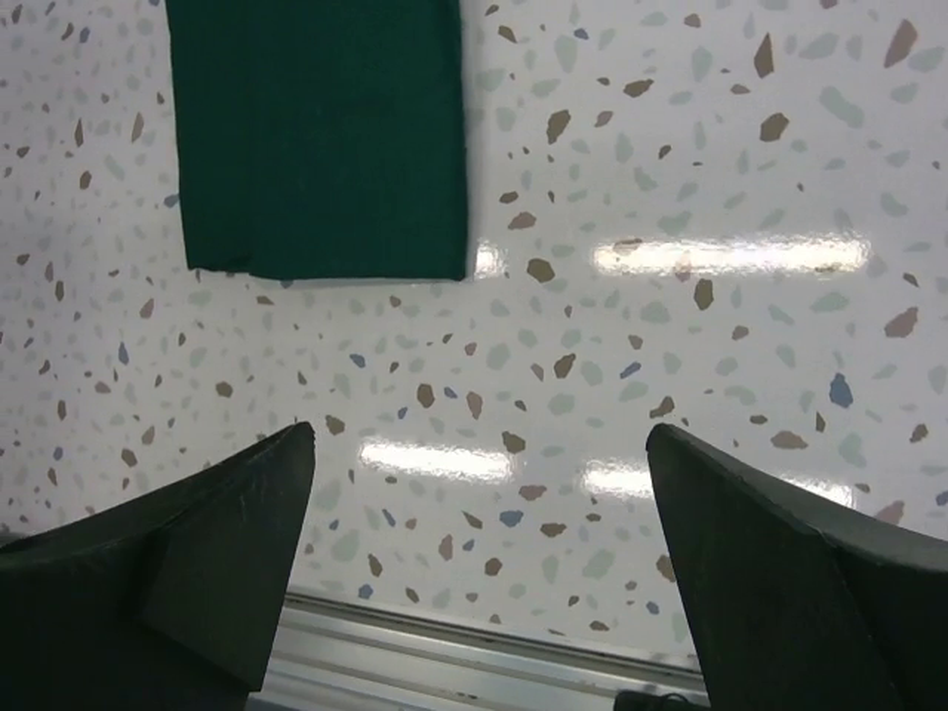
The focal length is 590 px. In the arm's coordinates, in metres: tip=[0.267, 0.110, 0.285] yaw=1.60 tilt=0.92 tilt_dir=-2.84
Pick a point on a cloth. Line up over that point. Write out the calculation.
Cloth: at (320, 107)
Going straight down, the gripper lands at: (613, 387)
Error right in the picture ≈ -0.211 m
Error up in the picture ≈ 0.207 m
Picture right, in the arm's axes = (cos(yaw), sin(yaw)) = (cos(1.60), sin(1.60)) = (-0.029, 1.000)
Picture up, in the arm's axes = (-sin(yaw), cos(yaw)) = (-1.000, -0.029)
Move = error right × picture right + error up × picture up = -0.211 × (-0.029, 1.000) + 0.207 × (-1.000, -0.029) = (-0.201, -0.217) m
Target = tip + move = (0.267, 0.110) + (-0.201, -0.217) = (0.066, -0.107) m
Length of the move = √((-0.201)² + (-0.217)²) = 0.296 m
Lined up before moving (within 0.02 m)? 0.296 ≥ 0.02, so no
